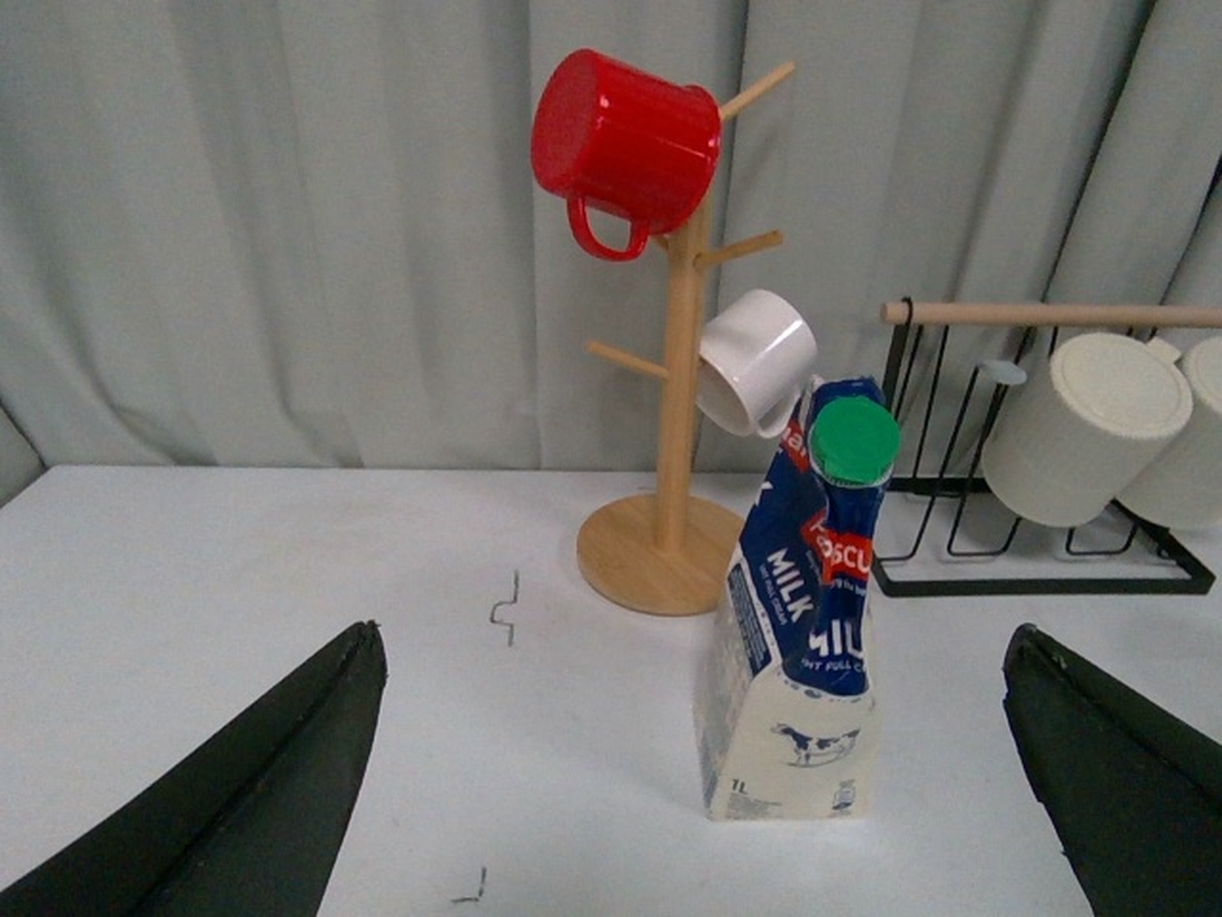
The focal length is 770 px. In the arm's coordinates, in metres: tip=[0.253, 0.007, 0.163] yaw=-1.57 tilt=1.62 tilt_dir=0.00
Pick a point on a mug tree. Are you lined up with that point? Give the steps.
Mug tree: pixel (676, 419)
Going straight down, the gripper lands: below the image
Offset right in the image: about 0.038 m
Offset up in the image: about 0.346 m
Image right, in the arm's axes = (cos(yaw), sin(yaw)) = (cos(-1.57), sin(-1.57)) = (0.001, -1.000)
Image up, in the arm's axes = (-sin(yaw), cos(yaw)) = (1.000, 0.001)
Move = offset right * image right + offset up * image up = 0.038 * (0.001, -1.000) + 0.346 * (1.000, 0.001) = (0.346, -0.038) m
Goal = tip + move = (0.253, 0.007) + (0.346, -0.038) = (0.599, -0.031) m
Distance to move = sqrt(0.346^2 + (-0.038)^2) = 0.348 m
Lined up (within 0.02 m)? 0.348 >= 0.02, so no
